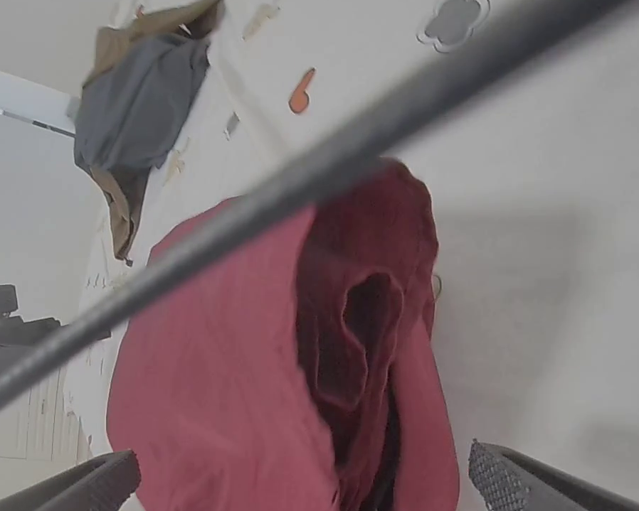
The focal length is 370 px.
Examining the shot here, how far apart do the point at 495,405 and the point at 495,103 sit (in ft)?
0.439

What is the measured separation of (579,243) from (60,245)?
3366 mm

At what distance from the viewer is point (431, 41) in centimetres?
20.0

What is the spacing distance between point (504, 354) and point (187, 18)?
0.686 m

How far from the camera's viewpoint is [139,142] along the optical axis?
0.542 meters

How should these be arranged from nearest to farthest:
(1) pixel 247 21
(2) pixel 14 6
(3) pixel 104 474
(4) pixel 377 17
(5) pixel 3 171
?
(3) pixel 104 474 < (4) pixel 377 17 < (1) pixel 247 21 < (2) pixel 14 6 < (5) pixel 3 171

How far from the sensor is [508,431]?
12.1cm

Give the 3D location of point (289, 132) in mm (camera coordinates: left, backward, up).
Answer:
(24, -295, 100)

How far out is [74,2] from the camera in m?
1.135

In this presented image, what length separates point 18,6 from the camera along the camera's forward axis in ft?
3.634

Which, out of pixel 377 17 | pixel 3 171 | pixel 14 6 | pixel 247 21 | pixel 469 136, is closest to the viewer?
pixel 469 136

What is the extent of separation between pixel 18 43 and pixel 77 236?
174.6cm

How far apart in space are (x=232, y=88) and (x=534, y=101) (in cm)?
36.9

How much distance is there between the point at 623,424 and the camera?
93 mm

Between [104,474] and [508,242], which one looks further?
[508,242]

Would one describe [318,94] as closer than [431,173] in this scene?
No

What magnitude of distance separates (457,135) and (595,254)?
0.088m

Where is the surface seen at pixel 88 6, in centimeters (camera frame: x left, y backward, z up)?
(90.8, -116.5, 101.0)

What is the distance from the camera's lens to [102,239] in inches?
36.04

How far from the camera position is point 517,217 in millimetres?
142

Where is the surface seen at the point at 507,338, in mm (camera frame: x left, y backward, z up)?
(-73, -132, -31)

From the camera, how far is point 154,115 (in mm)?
525

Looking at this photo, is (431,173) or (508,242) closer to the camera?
(508,242)
